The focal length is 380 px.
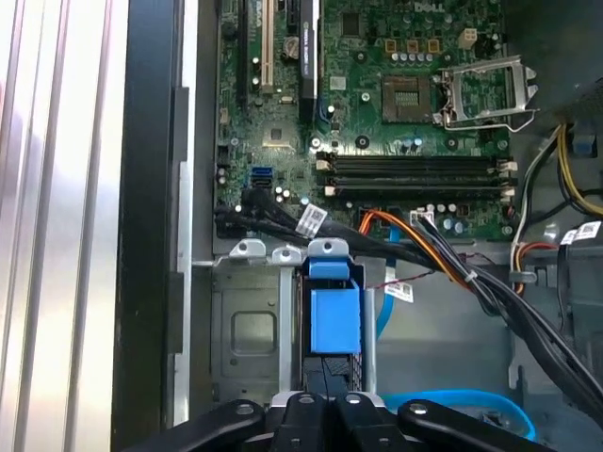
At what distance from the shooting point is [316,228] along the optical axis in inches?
9.30

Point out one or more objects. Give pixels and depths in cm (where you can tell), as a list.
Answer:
- disk (334, 320): 15.7 cm
- grey sheet-metal drive cage (246, 330): 31.0 cm
- motherboard (376, 93): 31.8 cm
- flat light-blue data cable (454, 395)

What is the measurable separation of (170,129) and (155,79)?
0.071 feet

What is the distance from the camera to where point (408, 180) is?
301 millimetres

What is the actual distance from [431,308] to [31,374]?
34.0cm

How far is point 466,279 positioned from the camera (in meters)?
0.245

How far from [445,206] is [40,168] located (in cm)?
35.0

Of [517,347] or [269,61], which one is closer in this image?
[517,347]

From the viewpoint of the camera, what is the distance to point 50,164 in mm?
325

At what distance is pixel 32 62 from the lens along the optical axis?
335 millimetres

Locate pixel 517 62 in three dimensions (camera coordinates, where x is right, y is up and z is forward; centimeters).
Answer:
(17.6, 13.7, 29.8)

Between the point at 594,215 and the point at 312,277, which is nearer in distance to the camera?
the point at 312,277

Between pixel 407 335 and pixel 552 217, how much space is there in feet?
0.534

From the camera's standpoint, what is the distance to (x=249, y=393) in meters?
0.304

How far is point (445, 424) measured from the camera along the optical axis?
0.101 metres

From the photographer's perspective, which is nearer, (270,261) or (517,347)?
(270,261)

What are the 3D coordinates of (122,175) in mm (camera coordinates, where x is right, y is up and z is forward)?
(-69, 22, 144)

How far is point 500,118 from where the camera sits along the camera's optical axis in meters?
0.303
